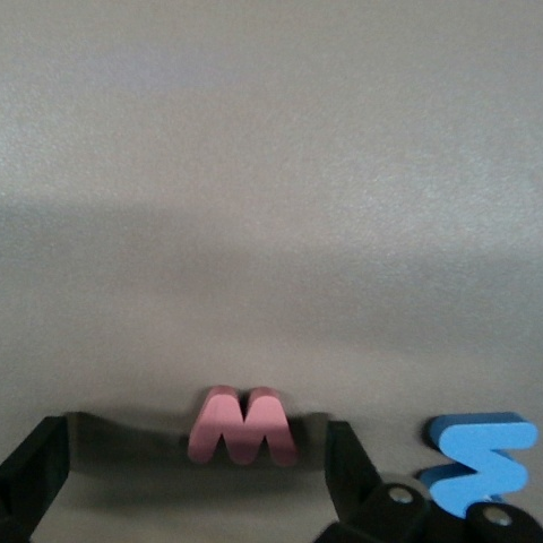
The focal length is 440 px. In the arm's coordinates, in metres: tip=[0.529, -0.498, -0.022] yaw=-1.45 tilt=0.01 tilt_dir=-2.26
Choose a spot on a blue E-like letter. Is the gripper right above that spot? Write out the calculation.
Blue E-like letter: at (474, 440)
Going straight down, the gripper lands at: (197, 442)
Gap right in the picture: about 0.092 m
Gap up in the picture: about 0.009 m
Picture right, in the arm's axes = (cos(yaw), sin(yaw)) = (cos(-1.45), sin(-1.45)) = (0.121, -0.993)
Picture up, in the arm's axes = (-sin(yaw), cos(yaw)) = (0.993, 0.121)
Move = gap right * picture right + gap up * picture up = 0.092 * (0.121, -0.993) + 0.009 * (0.993, 0.121) = (0.020, -0.090) m
Goal = tip + move = (0.529, -0.498) + (0.020, -0.090) = (0.549, -0.588) m
Length of the move = sqrt(0.020^2 + (-0.090)^2) = 0.092 m
Lined up (within 0.02 m)? 0.092 >= 0.02, so no
